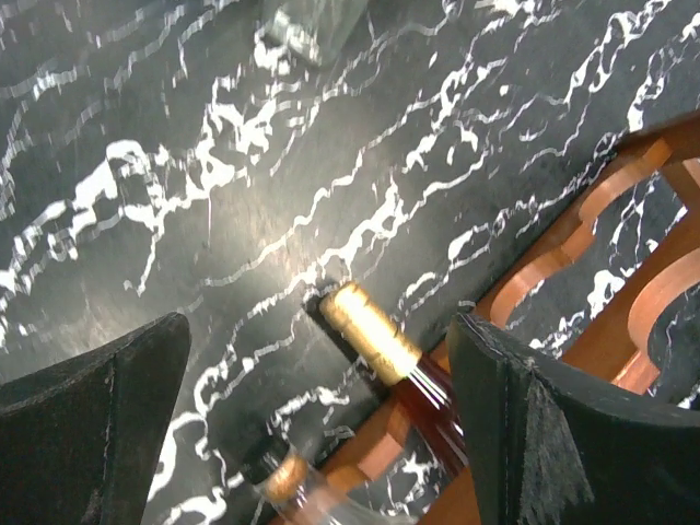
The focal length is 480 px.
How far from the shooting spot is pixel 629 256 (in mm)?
378

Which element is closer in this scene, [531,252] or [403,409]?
[403,409]

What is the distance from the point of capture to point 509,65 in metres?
0.35

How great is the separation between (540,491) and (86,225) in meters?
0.28

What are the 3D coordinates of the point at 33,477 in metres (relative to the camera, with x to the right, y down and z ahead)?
(-0.049, 0.034, 0.072)

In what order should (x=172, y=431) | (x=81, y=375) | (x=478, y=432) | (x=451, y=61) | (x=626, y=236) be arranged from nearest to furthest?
(x=81, y=375) → (x=478, y=432) → (x=172, y=431) → (x=451, y=61) → (x=626, y=236)

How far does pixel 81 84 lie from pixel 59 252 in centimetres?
10.0

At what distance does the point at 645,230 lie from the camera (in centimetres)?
38.3

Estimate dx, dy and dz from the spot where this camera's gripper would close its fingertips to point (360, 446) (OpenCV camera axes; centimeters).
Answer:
(1.6, 9.4, 14.1)

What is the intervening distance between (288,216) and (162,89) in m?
0.11

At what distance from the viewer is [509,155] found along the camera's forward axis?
35.1cm

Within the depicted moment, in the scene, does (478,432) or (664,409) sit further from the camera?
(478,432)

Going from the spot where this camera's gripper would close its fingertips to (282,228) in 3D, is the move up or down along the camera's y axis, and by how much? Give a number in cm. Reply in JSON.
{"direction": "up", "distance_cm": 4.1}

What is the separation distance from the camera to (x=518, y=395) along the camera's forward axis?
0.09 meters

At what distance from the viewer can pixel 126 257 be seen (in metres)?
0.28

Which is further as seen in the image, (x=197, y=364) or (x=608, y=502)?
(x=197, y=364)

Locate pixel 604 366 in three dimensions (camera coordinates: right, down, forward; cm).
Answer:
(10.8, 4.4, 20.0)

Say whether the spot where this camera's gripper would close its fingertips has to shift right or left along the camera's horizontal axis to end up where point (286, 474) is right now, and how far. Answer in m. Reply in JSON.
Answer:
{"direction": "left", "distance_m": 0.024}

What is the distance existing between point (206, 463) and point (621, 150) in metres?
0.38

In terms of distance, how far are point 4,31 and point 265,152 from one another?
0.16 metres

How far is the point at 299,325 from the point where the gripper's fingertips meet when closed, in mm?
163

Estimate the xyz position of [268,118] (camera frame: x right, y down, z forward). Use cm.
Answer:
(-5.3, -9.3, 30.6)

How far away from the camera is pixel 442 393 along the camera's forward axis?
0.29 m

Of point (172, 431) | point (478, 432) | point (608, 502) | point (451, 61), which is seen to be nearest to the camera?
point (608, 502)

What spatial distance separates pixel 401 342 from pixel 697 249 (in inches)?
5.98

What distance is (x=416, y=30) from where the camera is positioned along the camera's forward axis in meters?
0.33

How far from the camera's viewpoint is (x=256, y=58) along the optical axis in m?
0.30
